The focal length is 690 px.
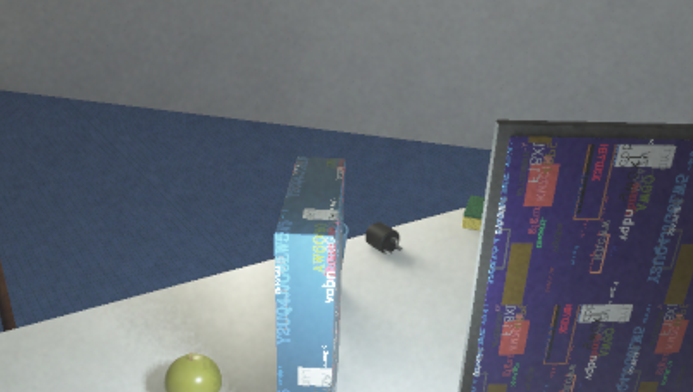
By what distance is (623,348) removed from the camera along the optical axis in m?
0.544

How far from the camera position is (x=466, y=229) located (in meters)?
1.236

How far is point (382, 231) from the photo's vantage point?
3.719 feet

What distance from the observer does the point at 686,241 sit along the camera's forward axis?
1.663 ft

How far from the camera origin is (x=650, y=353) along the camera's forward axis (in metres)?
0.548

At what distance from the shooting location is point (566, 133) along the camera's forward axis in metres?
0.468
